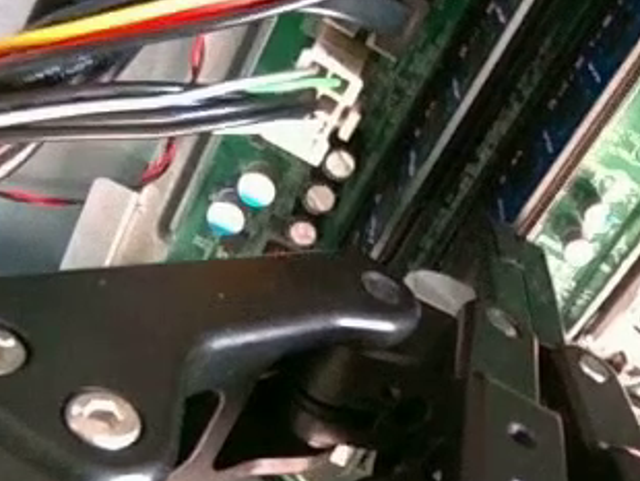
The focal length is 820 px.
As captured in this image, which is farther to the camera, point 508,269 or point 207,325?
point 508,269

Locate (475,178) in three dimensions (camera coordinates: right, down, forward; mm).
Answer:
(32, -12, 165)

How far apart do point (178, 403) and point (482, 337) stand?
0.05 metres

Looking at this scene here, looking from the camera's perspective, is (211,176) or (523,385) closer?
(523,385)

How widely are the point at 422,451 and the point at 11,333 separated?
0.05m

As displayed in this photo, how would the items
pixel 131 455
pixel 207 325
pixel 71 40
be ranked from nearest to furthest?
1. pixel 131 455
2. pixel 207 325
3. pixel 71 40

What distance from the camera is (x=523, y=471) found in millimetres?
85

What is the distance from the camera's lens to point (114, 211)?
19.7 centimetres

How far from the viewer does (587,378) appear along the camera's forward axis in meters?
0.12

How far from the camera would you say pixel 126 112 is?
127mm

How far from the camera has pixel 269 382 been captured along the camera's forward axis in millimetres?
113

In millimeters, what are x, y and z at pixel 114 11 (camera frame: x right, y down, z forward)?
(-27, -31, 118)

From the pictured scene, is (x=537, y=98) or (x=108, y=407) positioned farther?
(x=537, y=98)

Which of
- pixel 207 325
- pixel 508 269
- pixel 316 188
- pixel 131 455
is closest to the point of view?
pixel 131 455

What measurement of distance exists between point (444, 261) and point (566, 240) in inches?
1.18

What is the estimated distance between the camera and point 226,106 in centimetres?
13.3

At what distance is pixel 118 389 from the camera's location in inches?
3.16

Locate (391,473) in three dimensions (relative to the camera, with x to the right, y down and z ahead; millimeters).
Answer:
(8, 27, 92)

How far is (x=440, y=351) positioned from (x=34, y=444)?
0.06m

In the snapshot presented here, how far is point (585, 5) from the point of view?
0.15 m

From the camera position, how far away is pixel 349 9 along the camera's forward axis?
12.9 centimetres

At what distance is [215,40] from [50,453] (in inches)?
4.76

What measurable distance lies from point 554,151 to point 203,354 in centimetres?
8.8
